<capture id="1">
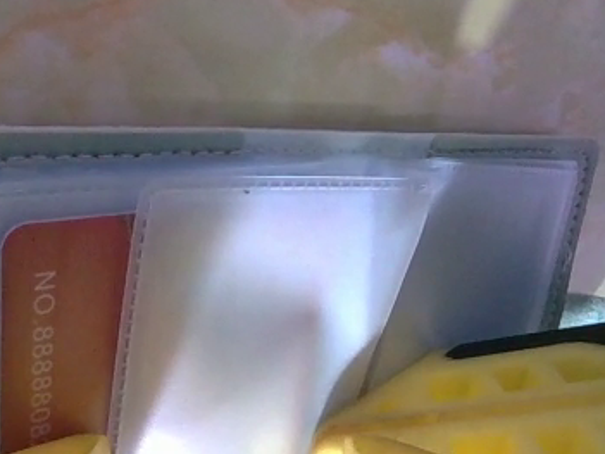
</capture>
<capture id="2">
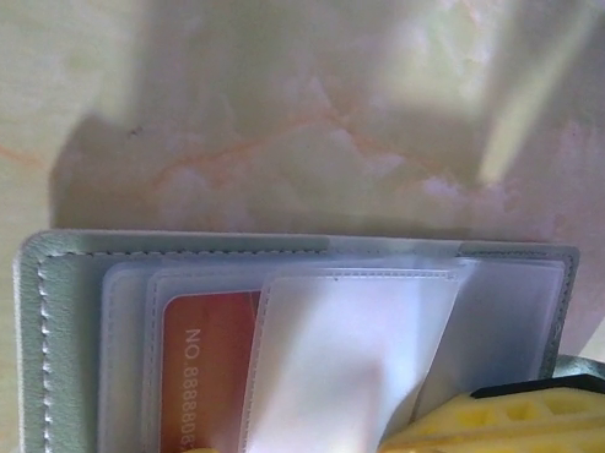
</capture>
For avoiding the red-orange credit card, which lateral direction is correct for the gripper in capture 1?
Right
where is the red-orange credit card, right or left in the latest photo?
Left
